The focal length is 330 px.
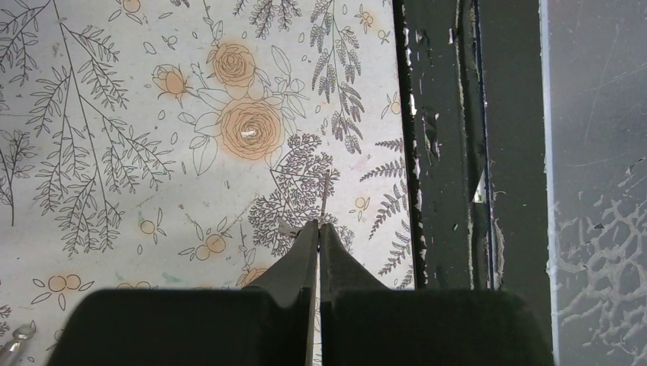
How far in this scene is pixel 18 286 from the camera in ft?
0.61

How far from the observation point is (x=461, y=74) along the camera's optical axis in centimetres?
24.8

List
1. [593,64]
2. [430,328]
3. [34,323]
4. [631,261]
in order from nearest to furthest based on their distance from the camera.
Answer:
[430,328] < [34,323] < [593,64] < [631,261]

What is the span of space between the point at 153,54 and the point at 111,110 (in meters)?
0.04

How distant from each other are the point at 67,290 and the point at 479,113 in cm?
30.3

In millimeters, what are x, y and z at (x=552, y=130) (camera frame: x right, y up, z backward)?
(189, 46, -271)

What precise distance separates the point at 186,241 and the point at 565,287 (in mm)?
317

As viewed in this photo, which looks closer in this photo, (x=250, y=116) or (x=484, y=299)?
(x=484, y=299)

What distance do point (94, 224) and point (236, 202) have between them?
0.274 ft

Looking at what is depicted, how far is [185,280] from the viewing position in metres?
0.21

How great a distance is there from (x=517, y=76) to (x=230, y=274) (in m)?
0.26

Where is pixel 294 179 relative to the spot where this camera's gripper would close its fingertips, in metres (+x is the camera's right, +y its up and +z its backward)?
(-0.018, 0.023, -0.073)

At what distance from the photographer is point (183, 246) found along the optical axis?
207 mm

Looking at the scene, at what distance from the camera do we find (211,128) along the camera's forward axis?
206mm

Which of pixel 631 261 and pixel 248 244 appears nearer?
pixel 248 244

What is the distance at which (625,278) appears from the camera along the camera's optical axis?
306 millimetres

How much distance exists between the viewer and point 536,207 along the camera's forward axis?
272 mm

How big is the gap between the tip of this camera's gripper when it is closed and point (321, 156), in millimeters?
86

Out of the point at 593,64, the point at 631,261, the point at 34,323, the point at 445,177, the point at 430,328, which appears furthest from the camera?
the point at 631,261

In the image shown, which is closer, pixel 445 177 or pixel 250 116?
pixel 250 116

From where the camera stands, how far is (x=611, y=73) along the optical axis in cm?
28.2

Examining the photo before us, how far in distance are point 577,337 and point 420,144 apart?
0.24 metres

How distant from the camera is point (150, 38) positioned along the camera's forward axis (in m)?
0.19

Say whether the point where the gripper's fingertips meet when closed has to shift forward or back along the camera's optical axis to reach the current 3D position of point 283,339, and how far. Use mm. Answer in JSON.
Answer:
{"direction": "back", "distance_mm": 100}

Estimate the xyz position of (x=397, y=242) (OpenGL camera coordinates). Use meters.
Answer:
(0.054, -0.042, -0.246)

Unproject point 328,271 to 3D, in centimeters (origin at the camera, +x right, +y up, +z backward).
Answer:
(0.1, -2.3, -8.9)

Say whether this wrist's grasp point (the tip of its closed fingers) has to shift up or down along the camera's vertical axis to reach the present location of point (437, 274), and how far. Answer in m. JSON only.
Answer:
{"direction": "down", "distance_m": 0.050}
